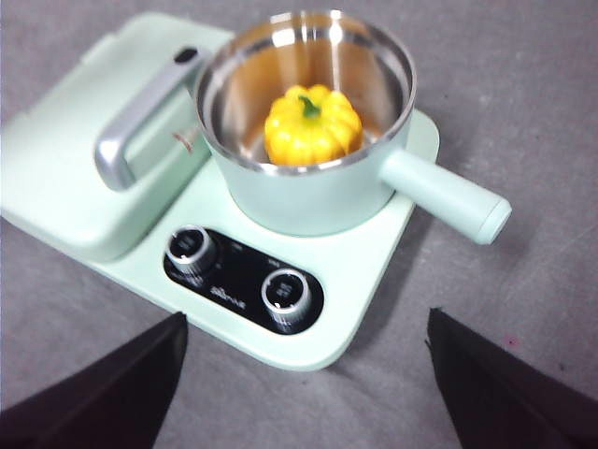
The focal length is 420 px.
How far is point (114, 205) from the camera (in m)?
0.325
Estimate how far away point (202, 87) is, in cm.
30.7
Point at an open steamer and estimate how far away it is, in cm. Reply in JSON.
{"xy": [304, 179], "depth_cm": 26.8}
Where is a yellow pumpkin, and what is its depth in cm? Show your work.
Location: (313, 124)
Edge pixels: (264, 127), (362, 123)
Size in pixels = sqrt((362 - 264)**2 + (127 - 123)**2) = 98 px
True size ~ 7.8 cm
Distance from the camera = focal length * true size / size in pixels = 420 * 7.8 / 98 = 33.4 cm
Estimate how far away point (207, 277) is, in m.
0.319
